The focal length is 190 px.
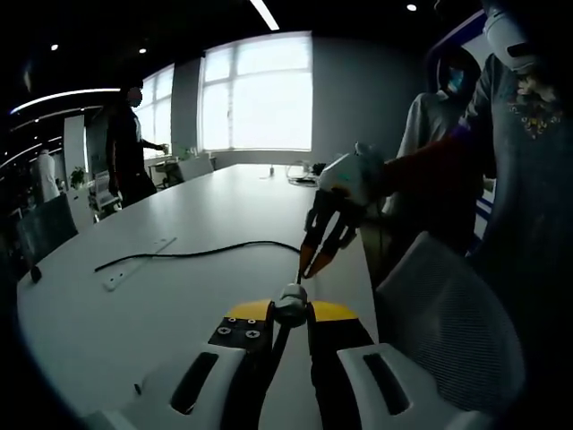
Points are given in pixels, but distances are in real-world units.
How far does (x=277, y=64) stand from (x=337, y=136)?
1370 mm

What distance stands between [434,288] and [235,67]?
3.222 m

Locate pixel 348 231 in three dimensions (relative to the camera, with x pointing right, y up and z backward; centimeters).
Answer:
(8.7, -2.2, -27.2)

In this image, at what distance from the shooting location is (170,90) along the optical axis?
252.3 cm

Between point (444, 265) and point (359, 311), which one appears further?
point (359, 311)

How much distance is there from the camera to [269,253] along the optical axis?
0.486 meters

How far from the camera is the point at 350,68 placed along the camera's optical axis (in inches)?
68.49

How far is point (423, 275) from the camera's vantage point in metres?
0.252

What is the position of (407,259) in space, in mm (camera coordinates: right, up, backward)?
(221, -79, -300)

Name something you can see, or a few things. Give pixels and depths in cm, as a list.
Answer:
- gland (291,302): 10.9 cm

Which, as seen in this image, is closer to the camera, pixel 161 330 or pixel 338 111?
pixel 161 330

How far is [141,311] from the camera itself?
0.842 feet

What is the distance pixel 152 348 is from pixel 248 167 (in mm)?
1877

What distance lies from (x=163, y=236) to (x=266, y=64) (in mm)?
2677

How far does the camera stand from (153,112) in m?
2.779

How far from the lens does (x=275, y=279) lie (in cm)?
39.8

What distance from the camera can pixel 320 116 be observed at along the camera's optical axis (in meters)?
2.101
